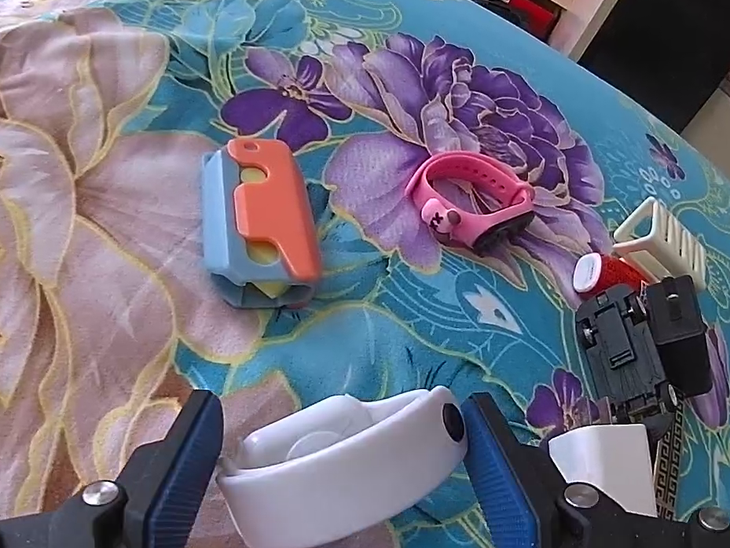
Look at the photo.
Measured from the camera, the orange-and-blue toy at x=260, y=221 is 172 millimetres away.
In reality, the orange-and-blue toy at x=260, y=221 is 42 millimetres wide.
